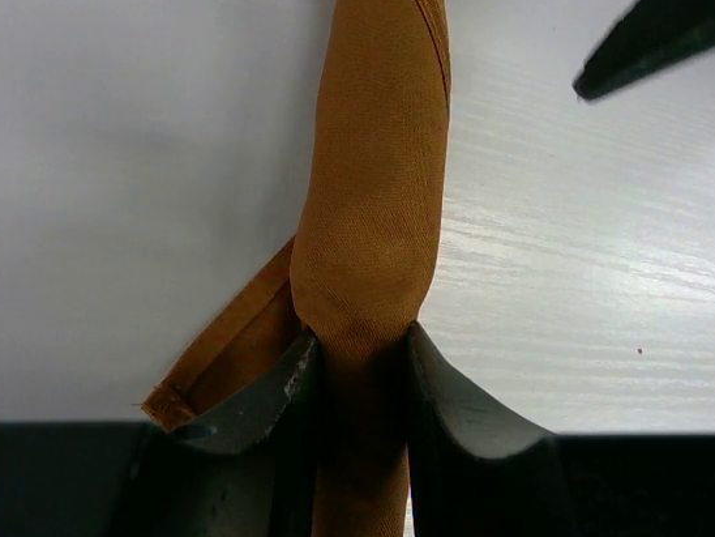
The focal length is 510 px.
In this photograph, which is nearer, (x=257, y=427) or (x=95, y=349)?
(x=257, y=427)

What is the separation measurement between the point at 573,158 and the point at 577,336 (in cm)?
6.3

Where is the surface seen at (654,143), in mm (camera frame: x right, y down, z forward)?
(112, -47, 189)

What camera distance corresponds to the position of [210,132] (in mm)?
147

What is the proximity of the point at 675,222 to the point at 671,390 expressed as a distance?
0.206 feet

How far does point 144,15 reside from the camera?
144 mm

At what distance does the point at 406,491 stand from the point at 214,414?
76 millimetres

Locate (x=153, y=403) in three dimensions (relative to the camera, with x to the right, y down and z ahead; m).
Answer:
(-0.055, 0.036, 0.138)

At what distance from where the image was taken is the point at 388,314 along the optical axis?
0.128m

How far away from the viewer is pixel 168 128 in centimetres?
14.5

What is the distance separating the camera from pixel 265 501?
67mm

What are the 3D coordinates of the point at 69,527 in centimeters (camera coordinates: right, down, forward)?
(-1.8, 1.6, 3.2)

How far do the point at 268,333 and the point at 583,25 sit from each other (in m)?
0.156

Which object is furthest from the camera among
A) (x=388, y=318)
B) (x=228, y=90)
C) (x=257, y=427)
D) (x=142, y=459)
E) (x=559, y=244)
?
(x=559, y=244)

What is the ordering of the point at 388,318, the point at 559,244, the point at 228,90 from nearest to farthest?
the point at 388,318 → the point at 228,90 → the point at 559,244

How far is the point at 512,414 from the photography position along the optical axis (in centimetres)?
8.6

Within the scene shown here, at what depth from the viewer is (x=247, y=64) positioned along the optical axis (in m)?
0.151

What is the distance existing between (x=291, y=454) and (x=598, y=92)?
9.3 centimetres

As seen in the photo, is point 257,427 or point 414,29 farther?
point 414,29

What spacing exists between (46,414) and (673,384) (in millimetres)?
207

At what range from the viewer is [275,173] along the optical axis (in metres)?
0.152

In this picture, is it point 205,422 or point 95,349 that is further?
point 95,349

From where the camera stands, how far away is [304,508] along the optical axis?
10.1 cm
